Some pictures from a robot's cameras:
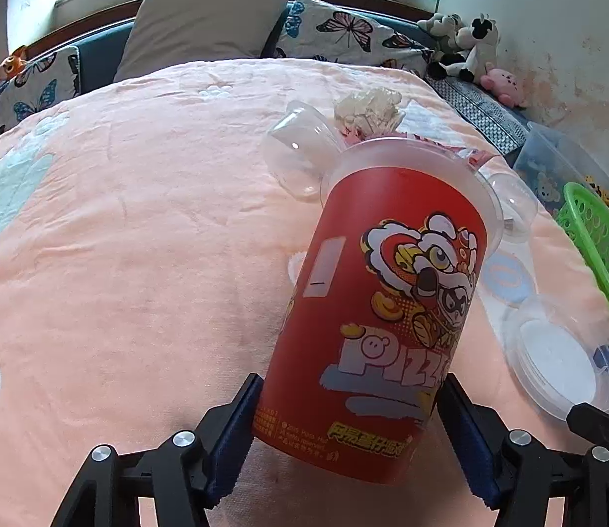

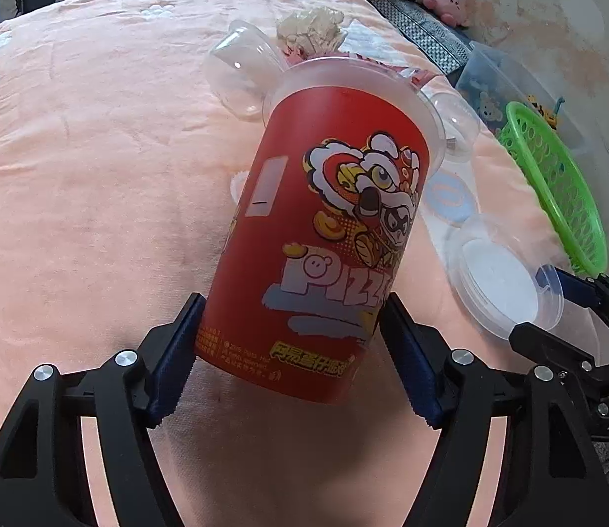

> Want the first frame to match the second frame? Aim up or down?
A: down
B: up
A
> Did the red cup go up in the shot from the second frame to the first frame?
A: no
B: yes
A
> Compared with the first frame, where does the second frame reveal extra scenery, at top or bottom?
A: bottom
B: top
A
